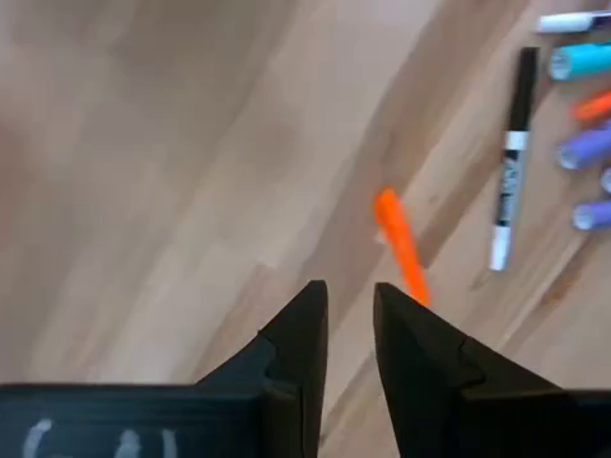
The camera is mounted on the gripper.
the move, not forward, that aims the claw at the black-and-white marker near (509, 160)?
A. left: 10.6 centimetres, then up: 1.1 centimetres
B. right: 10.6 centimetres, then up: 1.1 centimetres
B
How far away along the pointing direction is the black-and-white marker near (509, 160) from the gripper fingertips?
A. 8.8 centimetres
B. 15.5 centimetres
B
